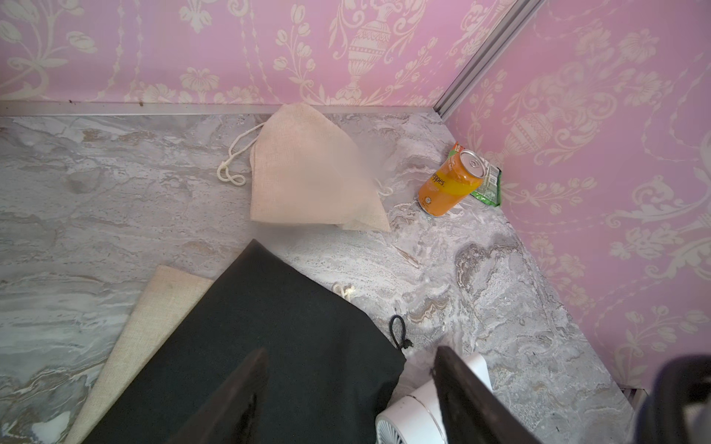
**Which side of the image has the beige pouch near (x=154, y=315) in it, right or left?
[a] right
[b] left**
[b]

**From the middle of the image, which direction, right or left, should a sideways sweep go so that it meets the beige pouch near (x=154, y=315) on its way to the border?
[a] left
[b] right**
[a]

**If the gripper shifted slightly left, as seen from its camera, would its distance to the orange can near (x=450, y=182) become smaller or larger?
[a] larger
[b] smaller**
[a]

